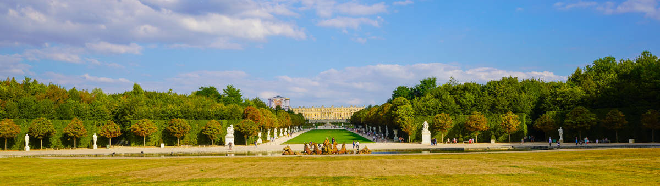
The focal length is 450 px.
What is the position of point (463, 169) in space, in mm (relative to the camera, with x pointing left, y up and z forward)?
(-5926, -3421, 20047)

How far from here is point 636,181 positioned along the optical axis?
1573 centimetres

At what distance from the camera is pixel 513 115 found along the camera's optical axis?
1973 inches

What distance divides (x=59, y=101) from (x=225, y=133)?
97.8ft

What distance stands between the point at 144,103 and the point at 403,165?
46.1 meters

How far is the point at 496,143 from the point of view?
4938 cm

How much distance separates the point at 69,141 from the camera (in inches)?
1858

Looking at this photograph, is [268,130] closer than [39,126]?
No

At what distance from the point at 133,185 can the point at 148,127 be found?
33826 mm

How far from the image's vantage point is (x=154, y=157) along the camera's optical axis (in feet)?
108

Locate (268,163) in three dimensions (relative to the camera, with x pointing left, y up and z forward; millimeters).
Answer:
(3409, -3944, 25078)

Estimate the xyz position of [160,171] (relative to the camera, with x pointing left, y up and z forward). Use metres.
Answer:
(7.94, -3.68, 21.11)

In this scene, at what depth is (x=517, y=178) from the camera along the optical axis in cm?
1706

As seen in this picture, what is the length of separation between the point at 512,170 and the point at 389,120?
46.0 metres

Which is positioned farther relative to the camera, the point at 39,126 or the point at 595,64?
the point at 595,64

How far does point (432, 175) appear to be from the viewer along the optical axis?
1827 cm

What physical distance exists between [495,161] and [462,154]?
20.5 feet

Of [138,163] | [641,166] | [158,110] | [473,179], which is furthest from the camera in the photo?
[158,110]

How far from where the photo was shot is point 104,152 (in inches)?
1558

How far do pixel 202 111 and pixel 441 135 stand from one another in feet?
93.4

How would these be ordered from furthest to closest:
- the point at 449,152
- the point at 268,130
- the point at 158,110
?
the point at 268,130, the point at 158,110, the point at 449,152

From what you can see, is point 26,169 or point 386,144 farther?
point 386,144

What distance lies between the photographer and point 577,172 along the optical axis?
1875 cm
